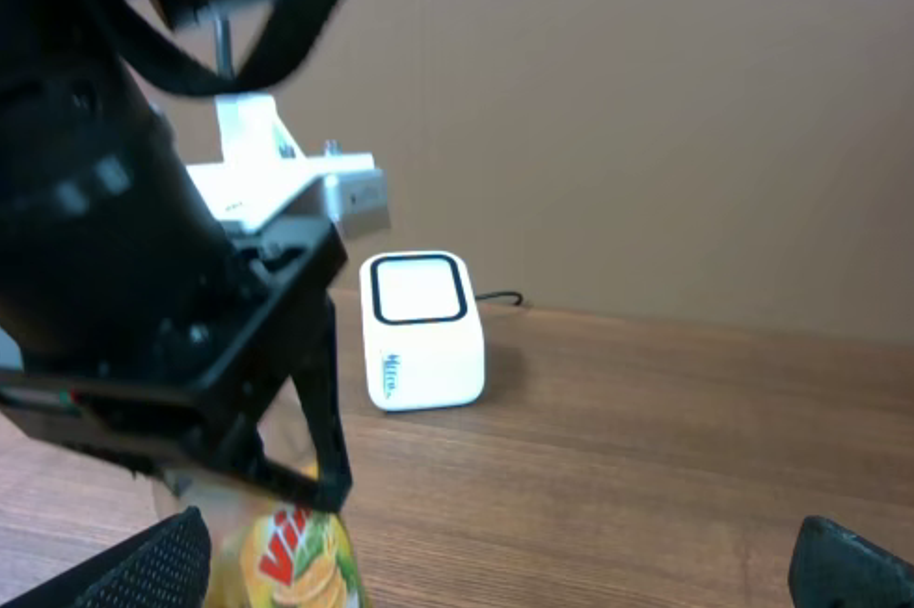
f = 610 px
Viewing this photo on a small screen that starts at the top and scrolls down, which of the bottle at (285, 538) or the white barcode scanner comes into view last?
The bottle
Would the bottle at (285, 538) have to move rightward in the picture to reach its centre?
Yes
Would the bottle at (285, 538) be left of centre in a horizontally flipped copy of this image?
No
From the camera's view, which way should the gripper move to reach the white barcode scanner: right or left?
Left
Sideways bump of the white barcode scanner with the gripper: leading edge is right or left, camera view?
Left
